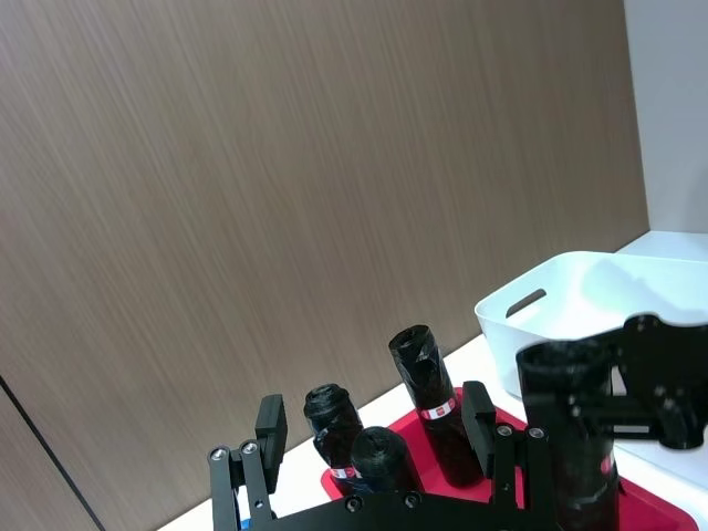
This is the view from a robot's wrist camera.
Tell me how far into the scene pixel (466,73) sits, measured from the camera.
Its depth is about 61cm.
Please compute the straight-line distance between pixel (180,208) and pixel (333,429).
It comes to 29cm.
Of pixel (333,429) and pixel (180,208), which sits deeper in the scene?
Pixel (180,208) is more distant.
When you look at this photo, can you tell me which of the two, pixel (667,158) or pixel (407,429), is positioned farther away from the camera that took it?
Pixel (667,158), by depth.
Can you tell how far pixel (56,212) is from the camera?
About 43cm.
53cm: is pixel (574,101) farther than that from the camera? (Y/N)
Y
